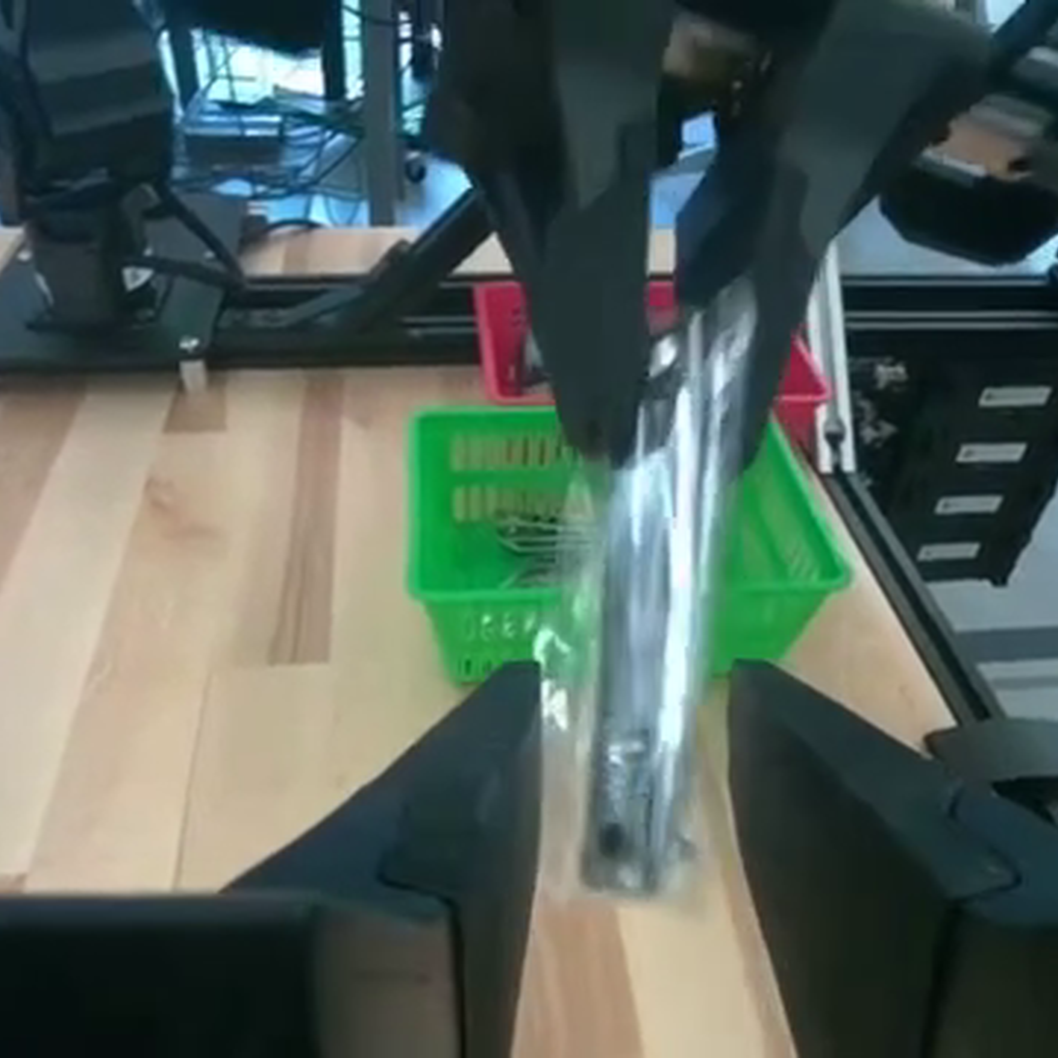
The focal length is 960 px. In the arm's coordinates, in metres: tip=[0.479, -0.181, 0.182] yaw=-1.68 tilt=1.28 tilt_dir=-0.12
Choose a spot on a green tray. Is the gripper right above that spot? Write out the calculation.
Green tray: at (794, 559)
Going straight down, the gripper lands at: (649, 704)
Error right in the picture ~ 0.084 m
Error up in the picture ~ 0.207 m
Picture right, in the arm's axes = (cos(yaw), sin(yaw)) = (cos(-1.68), sin(-1.68)) = (-0.109, -0.994)
Picture up, in the arm's axes = (-sin(yaw), cos(yaw)) = (0.994, -0.109)
Move = error right * picture right + error up * picture up = 0.084 * (-0.109, -0.994) + 0.207 * (0.994, -0.109) = (0.197, -0.106) m
Goal = tip + move = (0.479, -0.181) + (0.197, -0.106) = (0.676, -0.287) m
Length of the move = sqrt(0.197**2 + (-0.106)**2) = 0.224 m
Lined up (within 0.02 m)? 0.224 >= 0.02, so no
